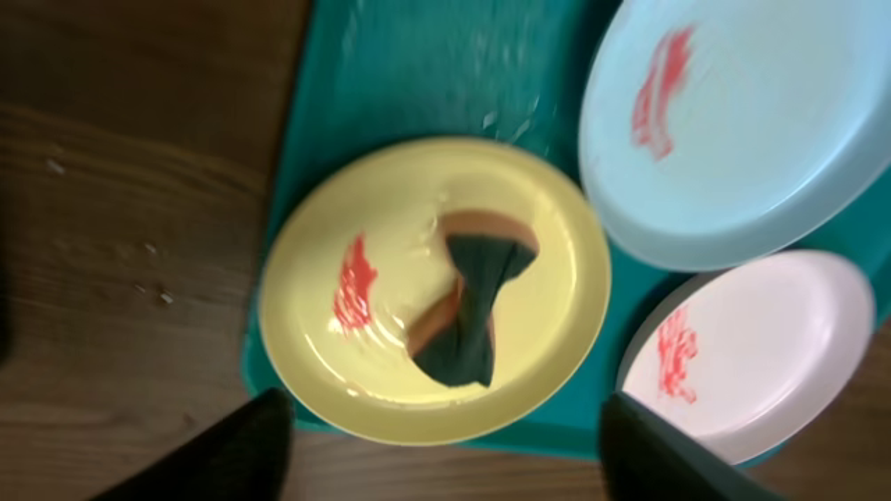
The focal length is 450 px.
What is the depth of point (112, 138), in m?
0.197
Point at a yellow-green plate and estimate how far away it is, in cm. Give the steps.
Position in the image: (344, 368)
Opposite edges: (261, 292), (607, 292)
Size in pixels = 607 - 261 = 346 px
Actual size ≈ 18.6 cm
Depth = focal length × actual size / size in pixels = 450 × 18.6 / 346 = 24.2 cm
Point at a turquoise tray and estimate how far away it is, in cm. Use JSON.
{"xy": [443, 67], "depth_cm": 21.0}
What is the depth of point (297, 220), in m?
0.206
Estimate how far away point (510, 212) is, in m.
0.241
